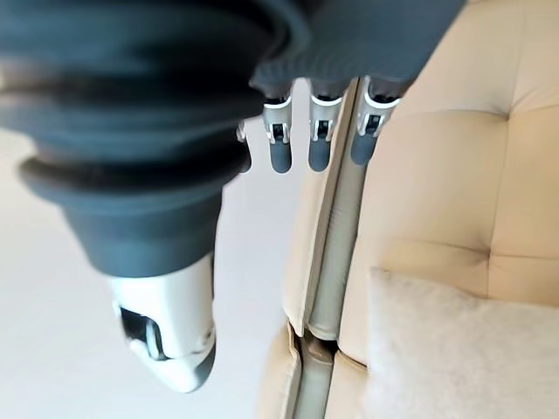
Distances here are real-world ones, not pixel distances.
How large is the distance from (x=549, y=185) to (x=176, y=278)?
46.6cm

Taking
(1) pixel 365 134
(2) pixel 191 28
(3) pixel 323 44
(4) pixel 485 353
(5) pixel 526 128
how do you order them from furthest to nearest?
(5) pixel 526 128 > (4) pixel 485 353 > (1) pixel 365 134 > (3) pixel 323 44 > (2) pixel 191 28

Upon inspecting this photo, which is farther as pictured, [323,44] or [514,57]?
[514,57]

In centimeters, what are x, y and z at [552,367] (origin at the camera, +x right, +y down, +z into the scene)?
(20.0, 10.2, 18.8)

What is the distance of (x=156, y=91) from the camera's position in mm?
45

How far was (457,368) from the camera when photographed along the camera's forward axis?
0.23 m

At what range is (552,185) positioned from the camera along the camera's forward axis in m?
0.34

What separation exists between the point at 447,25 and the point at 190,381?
0.13 metres

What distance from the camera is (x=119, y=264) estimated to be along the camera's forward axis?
0.198 ft

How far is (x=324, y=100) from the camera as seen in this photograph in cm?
12.5

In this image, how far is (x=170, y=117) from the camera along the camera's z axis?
4.8 centimetres

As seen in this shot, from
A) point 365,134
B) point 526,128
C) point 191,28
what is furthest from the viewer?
point 526,128

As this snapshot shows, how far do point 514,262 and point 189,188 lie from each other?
1.438 feet

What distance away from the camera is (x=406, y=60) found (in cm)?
6.9

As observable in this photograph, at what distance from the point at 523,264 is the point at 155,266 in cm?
44.1

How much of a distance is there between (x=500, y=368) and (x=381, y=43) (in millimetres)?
257

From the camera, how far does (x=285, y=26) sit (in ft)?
0.19

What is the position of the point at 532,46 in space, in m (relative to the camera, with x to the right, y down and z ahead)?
(0.371, -0.246, 0.376)

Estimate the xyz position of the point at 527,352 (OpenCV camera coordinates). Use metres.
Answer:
(0.192, 0.096, 0.200)

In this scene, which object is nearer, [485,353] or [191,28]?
[191,28]

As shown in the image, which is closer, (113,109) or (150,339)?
(113,109)

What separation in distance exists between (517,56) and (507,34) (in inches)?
1.58

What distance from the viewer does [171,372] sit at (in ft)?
0.30
